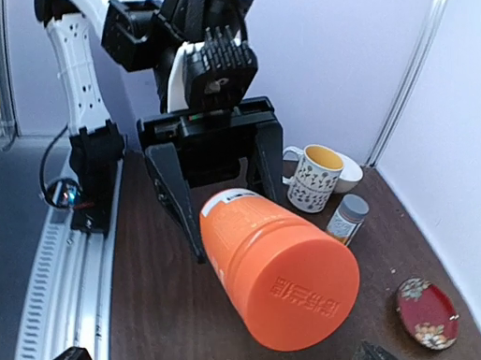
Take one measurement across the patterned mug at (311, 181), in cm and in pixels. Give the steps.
Physical size ≈ 13.9 cm
Endpoints: (311, 212), (313, 145)
Apparent size = √((313 - 311)² + (212 - 145)²) = 67 px
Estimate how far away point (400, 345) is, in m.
0.437
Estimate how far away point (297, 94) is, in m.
0.744
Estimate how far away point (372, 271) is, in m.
0.557
